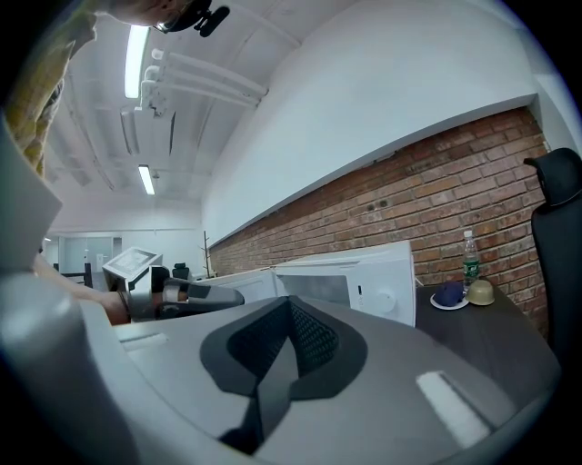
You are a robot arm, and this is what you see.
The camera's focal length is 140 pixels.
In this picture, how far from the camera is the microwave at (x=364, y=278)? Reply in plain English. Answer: I'd estimate 0.235 metres.
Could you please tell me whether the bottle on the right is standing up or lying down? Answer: Standing upright
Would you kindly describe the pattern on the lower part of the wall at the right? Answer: It has rows of reddish-brown bricks with visible mortar lines between them.
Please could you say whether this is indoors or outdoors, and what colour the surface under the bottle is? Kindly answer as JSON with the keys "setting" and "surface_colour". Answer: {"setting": "indoors", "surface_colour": "dark"}
